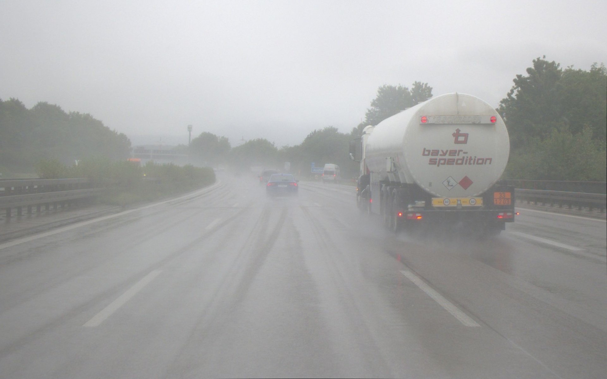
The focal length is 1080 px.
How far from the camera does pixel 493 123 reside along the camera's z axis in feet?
75.7

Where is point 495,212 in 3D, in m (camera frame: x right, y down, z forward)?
(4.15, 0.57, 23.19)

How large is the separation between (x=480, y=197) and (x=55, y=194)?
963 inches

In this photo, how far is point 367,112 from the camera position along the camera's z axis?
23.3 m

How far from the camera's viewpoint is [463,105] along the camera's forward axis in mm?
23132

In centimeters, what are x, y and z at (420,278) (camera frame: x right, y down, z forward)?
(256, 198, 2317)

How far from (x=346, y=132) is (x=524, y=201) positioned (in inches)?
160

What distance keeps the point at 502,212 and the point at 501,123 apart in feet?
6.18

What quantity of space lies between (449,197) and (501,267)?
185 centimetres

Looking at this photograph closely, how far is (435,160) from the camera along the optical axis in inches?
911

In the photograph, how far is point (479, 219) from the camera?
75.2ft

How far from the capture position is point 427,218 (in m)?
22.9

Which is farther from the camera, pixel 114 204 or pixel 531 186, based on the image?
pixel 114 204

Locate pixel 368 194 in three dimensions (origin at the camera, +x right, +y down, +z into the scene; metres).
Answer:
(1.44, 0.18, 23.26)

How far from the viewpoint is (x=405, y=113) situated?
76.4 ft

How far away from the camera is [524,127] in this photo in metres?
23.1

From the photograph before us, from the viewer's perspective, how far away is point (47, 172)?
43.2 m

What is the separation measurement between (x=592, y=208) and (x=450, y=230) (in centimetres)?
301

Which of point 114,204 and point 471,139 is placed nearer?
point 471,139

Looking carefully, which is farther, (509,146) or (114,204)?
(114,204)

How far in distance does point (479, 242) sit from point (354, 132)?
140 inches
